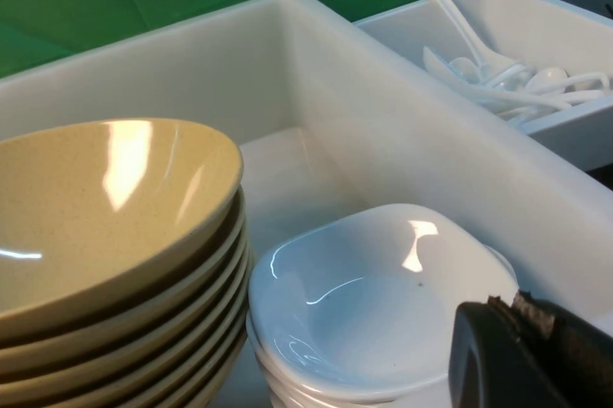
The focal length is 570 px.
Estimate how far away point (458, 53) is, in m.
0.669
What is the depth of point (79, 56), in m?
0.574
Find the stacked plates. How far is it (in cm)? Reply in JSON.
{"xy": [365, 293], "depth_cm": 31.3}
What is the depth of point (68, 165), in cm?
39.8
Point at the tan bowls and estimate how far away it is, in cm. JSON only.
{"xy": [51, 217], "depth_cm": 38.8}
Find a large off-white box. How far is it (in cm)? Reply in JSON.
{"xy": [448, 168], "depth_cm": 36.4}
